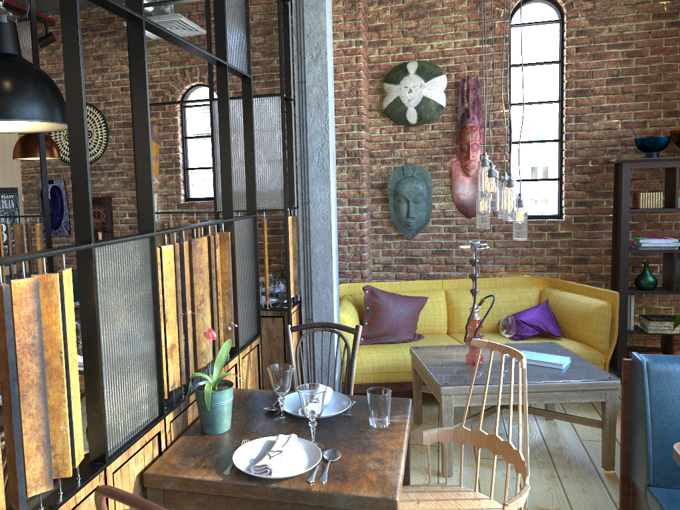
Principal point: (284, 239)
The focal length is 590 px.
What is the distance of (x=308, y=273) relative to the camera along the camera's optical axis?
3.68 metres

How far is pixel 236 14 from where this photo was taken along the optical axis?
2.66m

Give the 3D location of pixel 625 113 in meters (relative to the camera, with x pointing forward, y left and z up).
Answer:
(4.48, -2.61, 0.97)

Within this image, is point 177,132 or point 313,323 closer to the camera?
point 313,323

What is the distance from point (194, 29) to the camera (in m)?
4.95

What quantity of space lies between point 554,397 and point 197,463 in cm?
209

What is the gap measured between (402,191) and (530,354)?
187 cm

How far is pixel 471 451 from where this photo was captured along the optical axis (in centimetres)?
337

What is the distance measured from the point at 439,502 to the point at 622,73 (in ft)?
12.6

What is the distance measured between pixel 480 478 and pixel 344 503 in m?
1.80

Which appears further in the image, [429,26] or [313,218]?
[429,26]

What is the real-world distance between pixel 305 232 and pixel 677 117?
304cm

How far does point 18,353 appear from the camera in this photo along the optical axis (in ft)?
4.28

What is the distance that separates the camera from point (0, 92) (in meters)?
2.35

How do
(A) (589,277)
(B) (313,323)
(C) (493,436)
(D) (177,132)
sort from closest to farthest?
(C) (493,436) < (B) (313,323) < (A) (589,277) < (D) (177,132)

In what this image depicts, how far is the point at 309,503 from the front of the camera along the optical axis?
1.61 metres

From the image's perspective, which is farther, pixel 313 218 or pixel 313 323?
pixel 313 218

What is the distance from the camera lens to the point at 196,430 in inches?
79.9

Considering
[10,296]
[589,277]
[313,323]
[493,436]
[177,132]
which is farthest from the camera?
[177,132]

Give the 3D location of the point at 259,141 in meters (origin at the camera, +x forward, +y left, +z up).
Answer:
(3.43, 0.15, 0.58)

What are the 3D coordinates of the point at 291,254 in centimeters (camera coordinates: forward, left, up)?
(360, -4, -9)

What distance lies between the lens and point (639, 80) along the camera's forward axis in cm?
443

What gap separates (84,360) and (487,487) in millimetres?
2306
